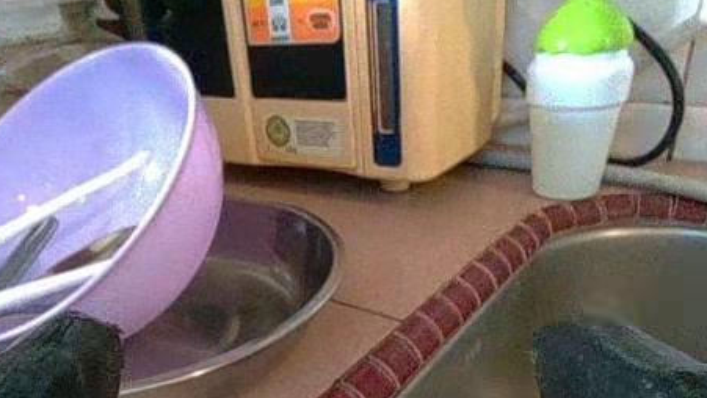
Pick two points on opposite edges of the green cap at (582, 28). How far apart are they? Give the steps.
Real span ≈ 3.4 cm
Edges: (561, 6), (606, 52)
Span in pixels = √((606 - 561)² + (52 - 6)²) = 64 px
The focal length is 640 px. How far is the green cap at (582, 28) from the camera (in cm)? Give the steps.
Depth = focal length · real span / span in pixels = 640 · 3.4 / 64 = 34.0 cm
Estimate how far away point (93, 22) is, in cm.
37.9
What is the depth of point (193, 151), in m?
0.217
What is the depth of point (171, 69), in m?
0.265
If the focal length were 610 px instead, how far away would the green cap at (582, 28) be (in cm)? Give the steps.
Depth = focal length · real span / span in pixels = 610 · 3.4 / 64 = 32.4 cm
